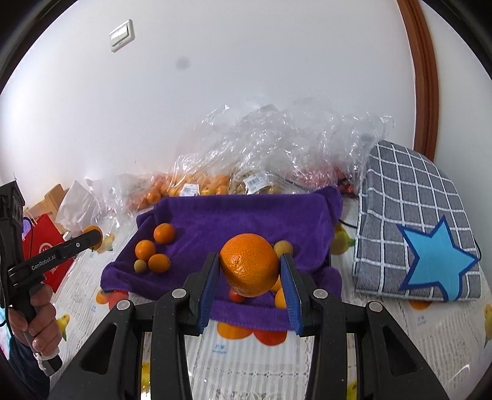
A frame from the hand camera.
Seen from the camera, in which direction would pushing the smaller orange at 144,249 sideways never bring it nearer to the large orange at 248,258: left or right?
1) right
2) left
2) left
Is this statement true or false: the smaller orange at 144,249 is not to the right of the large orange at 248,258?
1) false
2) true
2) true
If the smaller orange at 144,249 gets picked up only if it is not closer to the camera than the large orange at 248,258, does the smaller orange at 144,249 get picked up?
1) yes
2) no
1) yes
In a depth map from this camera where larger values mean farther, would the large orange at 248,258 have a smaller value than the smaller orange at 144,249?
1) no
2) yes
2) yes
